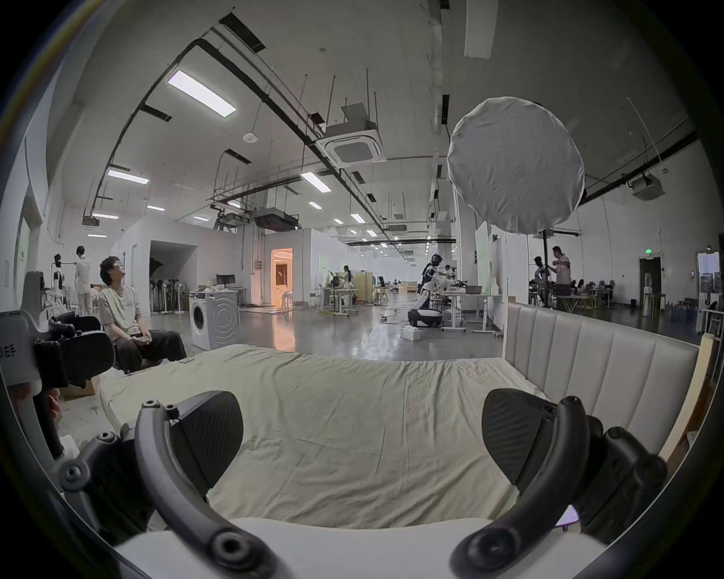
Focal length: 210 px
Please tell me the depth of the point at (x=232, y=265) as seen from the camera. (Unit: feet) Leave out the unit.
=> 23.4
How far off is the point at (x=253, y=300) from whoever took this picture? (Unit: feet) Leave out the unit.
=> 23.6
Length of the straight line joining the point at (x=281, y=347) and the point at (x=440, y=338)? (Unit: feet) Leave out the unit.
=> 8.4
Find the distance between the point at (x=281, y=347) and the camera. (Unit: feet) Leave out the unit.
=> 10.2
Where along the depth axis is the point at (x=497, y=241), counting from the camera? (Unit: feet) Leave out the unit.
=> 11.5
Let me know whether the point at (x=182, y=323) is farther from the camera than 30 feet. (yes/no)
=> no
